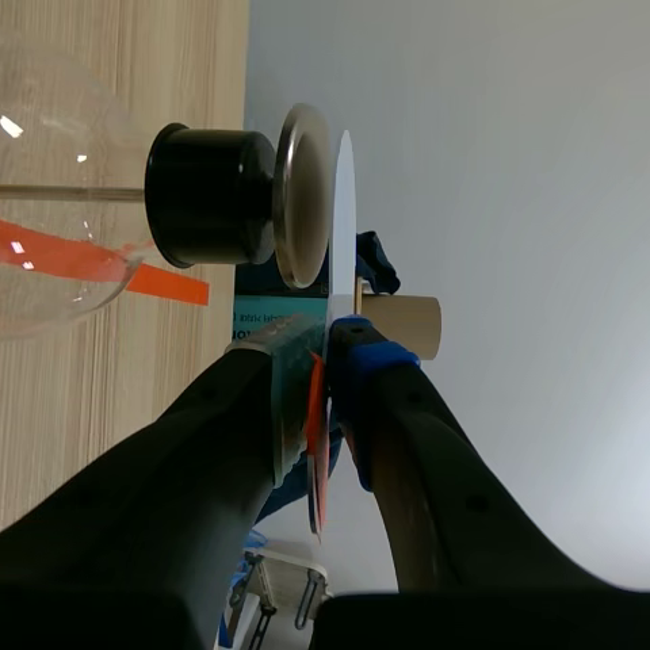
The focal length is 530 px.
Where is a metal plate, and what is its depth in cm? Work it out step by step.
Position in the image: (302, 197)
Endpoints: (299, 287), (304, 105)
Apparent span = sqrt((304 - 299)**2 + (287 - 105)**2) = 182 px
Physical span ~ 4.5 cm
Depth = focal length * physical span / apparent span = 530 * 4.5 / 182 = 13.1 cm
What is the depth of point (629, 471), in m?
1.500
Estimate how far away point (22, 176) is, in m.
0.241
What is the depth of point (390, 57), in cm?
93.3
